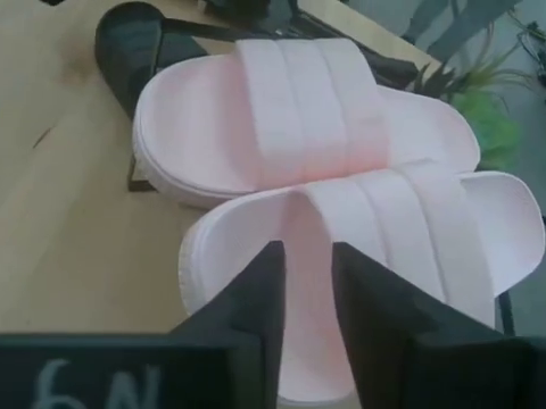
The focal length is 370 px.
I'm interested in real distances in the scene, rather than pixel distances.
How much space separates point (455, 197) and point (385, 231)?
0.144 feet

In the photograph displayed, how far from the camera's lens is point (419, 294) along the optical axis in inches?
2.85

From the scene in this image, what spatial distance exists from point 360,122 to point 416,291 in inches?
4.90

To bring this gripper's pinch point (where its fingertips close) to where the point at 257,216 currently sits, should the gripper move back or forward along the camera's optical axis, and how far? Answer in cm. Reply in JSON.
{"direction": "forward", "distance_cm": 4.9}

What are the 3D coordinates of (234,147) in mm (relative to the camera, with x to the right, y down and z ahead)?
(-18, -27, 176)

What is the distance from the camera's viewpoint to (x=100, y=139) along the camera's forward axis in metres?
0.338

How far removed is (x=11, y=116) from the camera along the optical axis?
31.1cm

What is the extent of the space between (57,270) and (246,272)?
255 millimetres

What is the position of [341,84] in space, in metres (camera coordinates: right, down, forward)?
(0.035, -0.061, 0.187)

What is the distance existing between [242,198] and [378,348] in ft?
0.318

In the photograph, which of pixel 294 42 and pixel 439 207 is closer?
pixel 439 207

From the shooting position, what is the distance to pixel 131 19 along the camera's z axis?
35.6cm

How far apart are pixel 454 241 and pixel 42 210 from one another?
29.4cm

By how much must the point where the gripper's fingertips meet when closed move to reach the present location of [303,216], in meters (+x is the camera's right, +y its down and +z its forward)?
(0.004, -0.014, 0.049)

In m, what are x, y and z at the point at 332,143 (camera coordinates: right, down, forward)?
(0.028, -0.029, 0.178)

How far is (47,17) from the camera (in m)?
0.367

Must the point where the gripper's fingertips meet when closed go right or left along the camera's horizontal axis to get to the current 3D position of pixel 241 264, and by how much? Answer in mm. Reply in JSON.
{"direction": "left", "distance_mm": 22}

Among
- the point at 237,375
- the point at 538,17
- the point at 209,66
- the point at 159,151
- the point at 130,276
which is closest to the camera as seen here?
the point at 237,375

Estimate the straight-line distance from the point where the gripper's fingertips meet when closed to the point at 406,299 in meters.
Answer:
0.042

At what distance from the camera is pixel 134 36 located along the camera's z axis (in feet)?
1.121

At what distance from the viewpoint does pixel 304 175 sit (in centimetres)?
17.8

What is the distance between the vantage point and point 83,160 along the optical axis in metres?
0.323

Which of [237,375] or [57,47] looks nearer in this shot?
[237,375]

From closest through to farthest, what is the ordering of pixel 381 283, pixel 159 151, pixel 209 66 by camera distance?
pixel 381 283 → pixel 159 151 → pixel 209 66

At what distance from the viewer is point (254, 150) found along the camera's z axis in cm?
17.2

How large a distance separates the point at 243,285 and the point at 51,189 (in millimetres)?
289

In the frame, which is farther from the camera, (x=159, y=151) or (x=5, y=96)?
(x=5, y=96)
